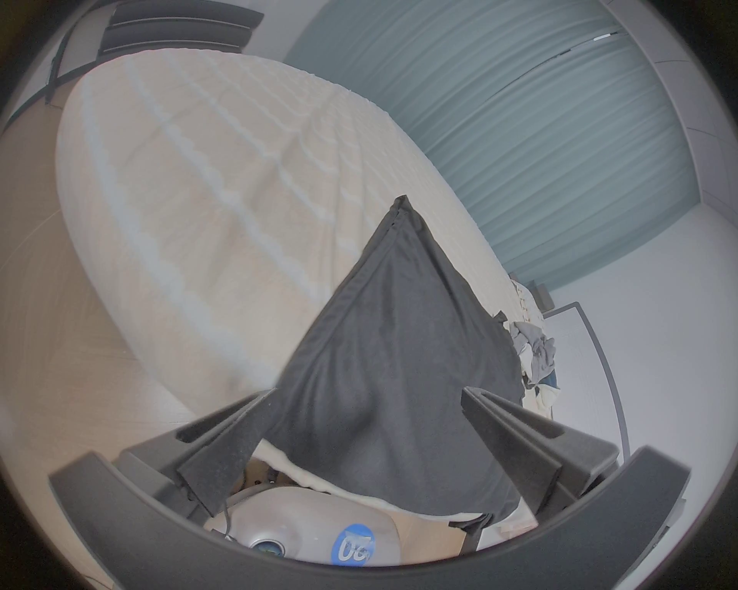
Along the camera's viewing axis, the spot at 539,305 is 1446 millimeters out.
The range from the camera to the spot at 499,139 is 1019 millimeters.
The camera sees the spot at 354,405 at a depth of 146 millimeters.
Out of the spot at 345,164 and the spot at 497,418, closest to the camera is the spot at 497,418.
The spot at 443,418 lies at roughly 212 millimeters from the camera.
